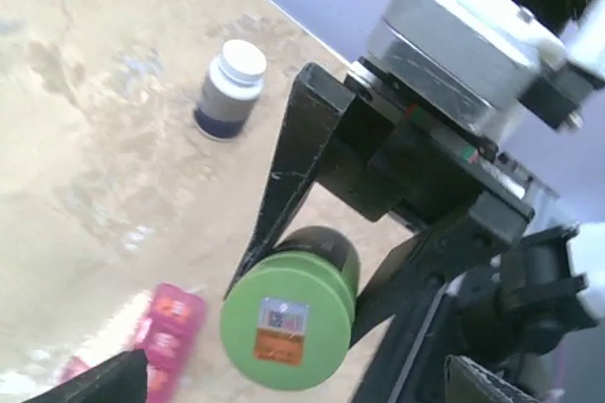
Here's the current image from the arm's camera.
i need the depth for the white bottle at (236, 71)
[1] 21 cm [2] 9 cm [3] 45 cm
[3]
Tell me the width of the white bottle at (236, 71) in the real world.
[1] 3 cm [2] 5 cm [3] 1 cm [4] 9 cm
[2]
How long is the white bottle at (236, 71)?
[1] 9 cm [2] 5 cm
[1]
